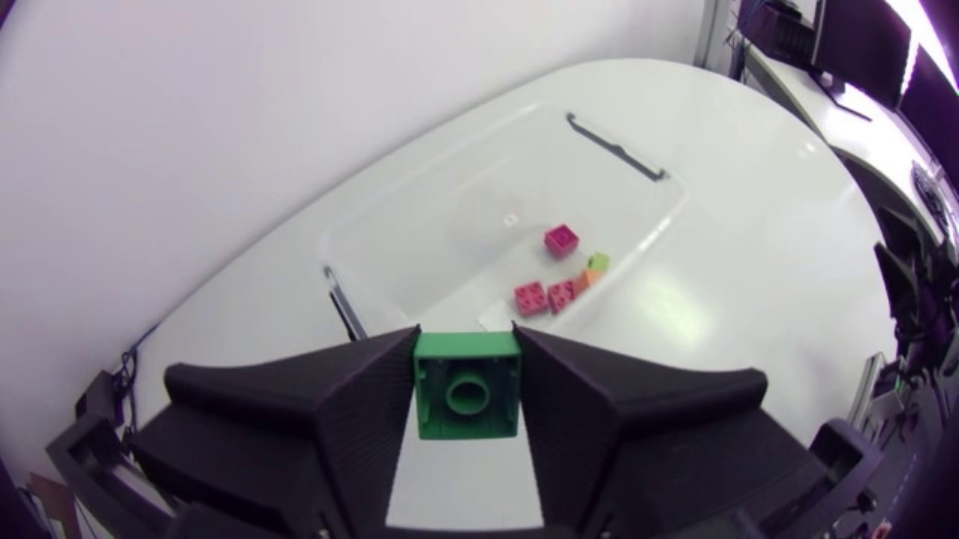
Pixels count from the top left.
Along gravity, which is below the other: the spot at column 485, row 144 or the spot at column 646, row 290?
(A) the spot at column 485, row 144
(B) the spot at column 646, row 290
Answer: B
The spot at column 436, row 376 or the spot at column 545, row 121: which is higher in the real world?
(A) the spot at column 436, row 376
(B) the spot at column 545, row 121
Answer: A
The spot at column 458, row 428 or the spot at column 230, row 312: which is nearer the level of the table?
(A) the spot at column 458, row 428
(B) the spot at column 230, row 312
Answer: B
